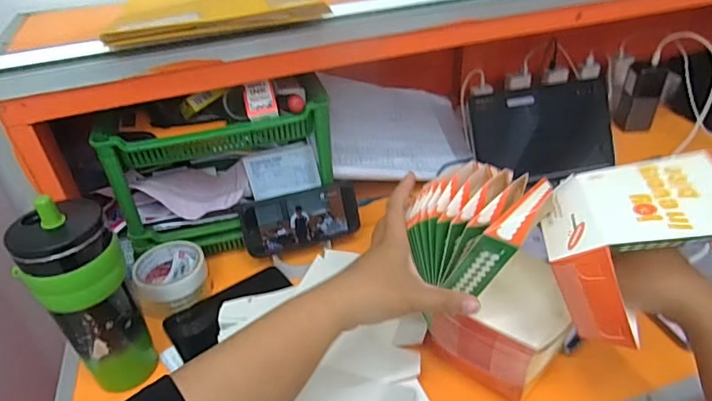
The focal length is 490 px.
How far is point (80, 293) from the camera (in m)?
0.471
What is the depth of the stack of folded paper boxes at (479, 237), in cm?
47.7
